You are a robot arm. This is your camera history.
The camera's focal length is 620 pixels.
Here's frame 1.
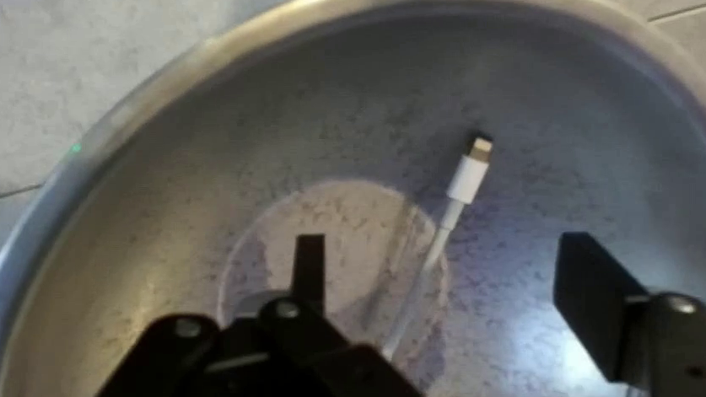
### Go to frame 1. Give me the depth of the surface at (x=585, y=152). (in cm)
around 18.8 centimetres

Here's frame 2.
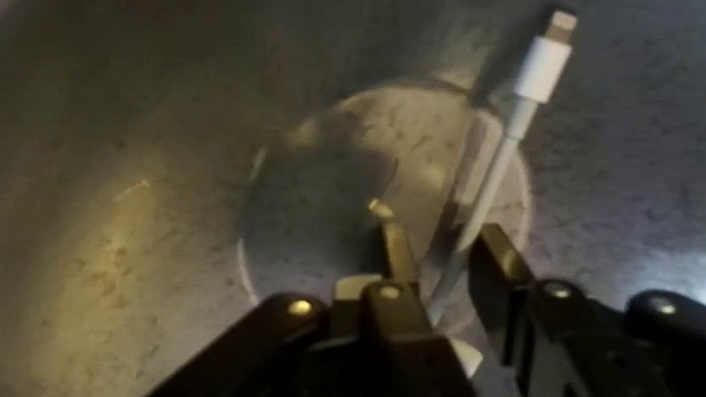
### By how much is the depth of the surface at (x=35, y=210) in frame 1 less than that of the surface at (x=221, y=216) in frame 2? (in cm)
5.4 centimetres

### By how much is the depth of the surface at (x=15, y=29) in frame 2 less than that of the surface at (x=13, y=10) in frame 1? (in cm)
9.2 centimetres

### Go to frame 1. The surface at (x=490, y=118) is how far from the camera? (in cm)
around 19.5 centimetres

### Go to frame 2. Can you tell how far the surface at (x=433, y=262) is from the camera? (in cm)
around 18.2 centimetres

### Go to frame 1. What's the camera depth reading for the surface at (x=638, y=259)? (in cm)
around 20.1 centimetres

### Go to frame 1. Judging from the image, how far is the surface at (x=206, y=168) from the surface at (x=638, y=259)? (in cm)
around 13.8 centimetres

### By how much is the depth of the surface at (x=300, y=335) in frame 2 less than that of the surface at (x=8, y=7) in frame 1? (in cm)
5.0 centimetres

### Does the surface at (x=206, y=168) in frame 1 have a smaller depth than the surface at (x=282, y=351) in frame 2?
no

